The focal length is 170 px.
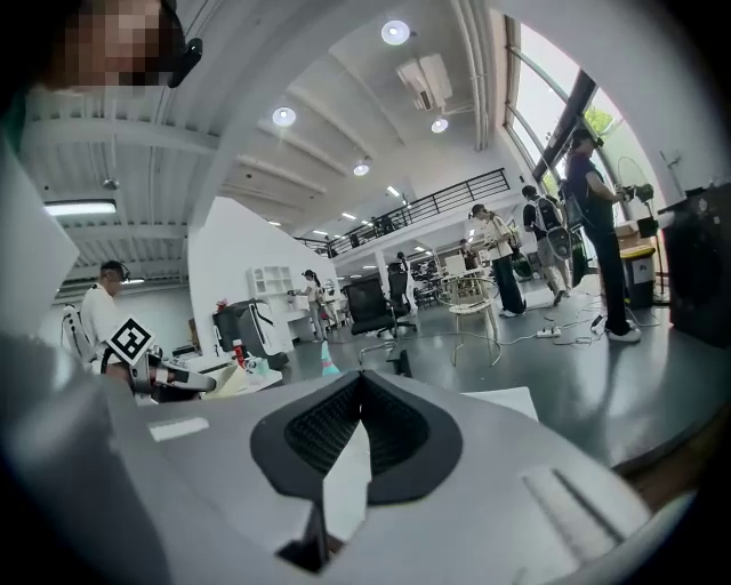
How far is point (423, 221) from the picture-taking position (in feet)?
17.305

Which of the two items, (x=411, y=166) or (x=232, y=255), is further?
(x=411, y=166)

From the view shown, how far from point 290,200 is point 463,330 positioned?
774.5 cm

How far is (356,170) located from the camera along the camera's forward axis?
4.911 m

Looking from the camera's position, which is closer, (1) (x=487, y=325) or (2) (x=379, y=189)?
(1) (x=487, y=325)

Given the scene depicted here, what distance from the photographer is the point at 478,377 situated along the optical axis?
1009 mm

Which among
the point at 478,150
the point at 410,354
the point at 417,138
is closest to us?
the point at 410,354

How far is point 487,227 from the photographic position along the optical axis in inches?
77.61

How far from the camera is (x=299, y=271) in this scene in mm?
4309

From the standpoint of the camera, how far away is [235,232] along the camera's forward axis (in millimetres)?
3011

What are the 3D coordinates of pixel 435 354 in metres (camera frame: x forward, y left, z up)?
(1.597, -0.760, -0.707)

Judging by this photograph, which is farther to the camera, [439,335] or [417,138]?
[417,138]

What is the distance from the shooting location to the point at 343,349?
266.4cm

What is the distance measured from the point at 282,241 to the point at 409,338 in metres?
3.660

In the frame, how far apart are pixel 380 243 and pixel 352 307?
14.874 ft

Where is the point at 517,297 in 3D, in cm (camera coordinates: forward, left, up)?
(183.6, -210.5, -17.0)

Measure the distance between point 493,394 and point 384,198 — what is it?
824.7 centimetres

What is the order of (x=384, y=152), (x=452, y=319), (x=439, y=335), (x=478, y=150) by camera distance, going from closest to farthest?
(x=439, y=335)
(x=452, y=319)
(x=478, y=150)
(x=384, y=152)

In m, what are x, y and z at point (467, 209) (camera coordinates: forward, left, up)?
(4.510, -3.250, 2.287)

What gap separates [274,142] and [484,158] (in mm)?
6603

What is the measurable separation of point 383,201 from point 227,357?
8.111 metres

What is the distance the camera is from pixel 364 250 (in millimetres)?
6677

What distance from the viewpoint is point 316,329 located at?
3.650 meters
